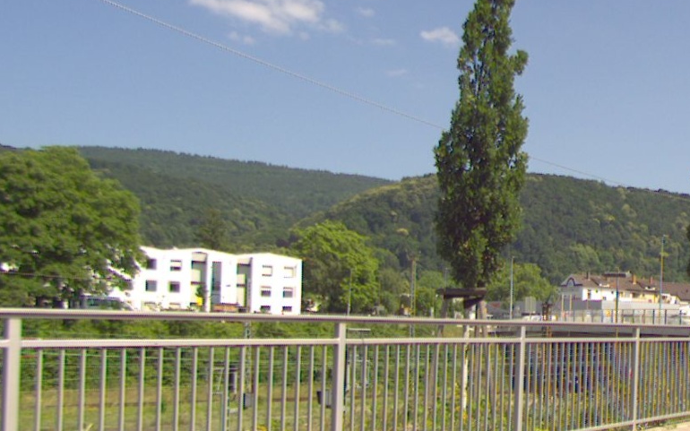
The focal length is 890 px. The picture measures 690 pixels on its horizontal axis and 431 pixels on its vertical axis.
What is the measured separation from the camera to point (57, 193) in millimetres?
86896

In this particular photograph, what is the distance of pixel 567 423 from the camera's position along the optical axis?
9252 millimetres

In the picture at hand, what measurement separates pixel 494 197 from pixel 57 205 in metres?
81.1

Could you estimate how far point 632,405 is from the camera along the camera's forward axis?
405 inches

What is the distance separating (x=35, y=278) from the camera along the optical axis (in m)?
84.5

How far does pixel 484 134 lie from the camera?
10880 millimetres

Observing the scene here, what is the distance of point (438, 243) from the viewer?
11.2 meters

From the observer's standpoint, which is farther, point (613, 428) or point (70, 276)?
point (70, 276)

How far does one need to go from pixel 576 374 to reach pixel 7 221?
80.7 meters

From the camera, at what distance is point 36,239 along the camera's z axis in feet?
276

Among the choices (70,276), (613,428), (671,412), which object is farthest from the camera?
(70,276)

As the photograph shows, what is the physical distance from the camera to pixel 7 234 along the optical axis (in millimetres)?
84536

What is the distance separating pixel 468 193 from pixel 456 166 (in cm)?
41

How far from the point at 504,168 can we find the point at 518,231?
0.78 metres

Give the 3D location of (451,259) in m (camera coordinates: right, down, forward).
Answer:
(1.30, 0.49, 10.85)

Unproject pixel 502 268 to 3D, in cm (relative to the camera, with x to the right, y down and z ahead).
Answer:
(194, 61, 1092)

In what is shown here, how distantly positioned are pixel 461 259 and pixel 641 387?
8.88 ft

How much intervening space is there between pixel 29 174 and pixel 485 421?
268 feet

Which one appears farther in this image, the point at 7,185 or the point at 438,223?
the point at 7,185

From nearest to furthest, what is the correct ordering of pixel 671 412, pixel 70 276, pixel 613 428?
pixel 613 428 < pixel 671 412 < pixel 70 276

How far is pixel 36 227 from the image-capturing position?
278 feet

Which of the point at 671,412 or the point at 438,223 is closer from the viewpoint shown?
the point at 438,223

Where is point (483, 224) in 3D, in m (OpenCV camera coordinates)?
(1.69, 0.09, 10.86)
